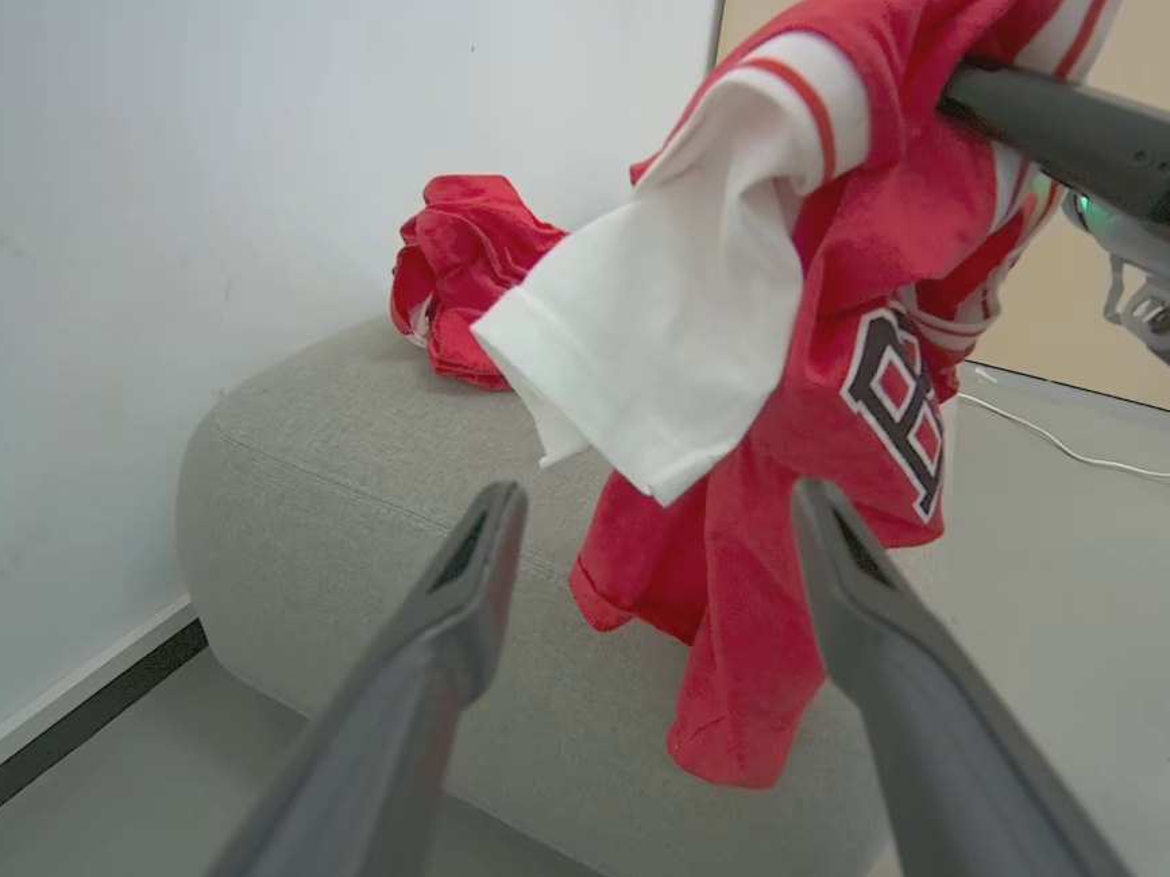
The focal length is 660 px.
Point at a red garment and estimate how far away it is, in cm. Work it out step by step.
Position in the image: (475, 239)
Edge pixels: (433, 364), (504, 178)
Size in the image = sqrt((504 - 433)**2 + (364 - 178)**2) = 199 px
Physical size ~ 14.1 cm
Distance = focal length * physical size / size in the image = 660 * 14.1 / 199 = 46.8 cm
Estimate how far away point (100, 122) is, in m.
0.461
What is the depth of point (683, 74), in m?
1.389
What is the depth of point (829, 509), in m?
0.099
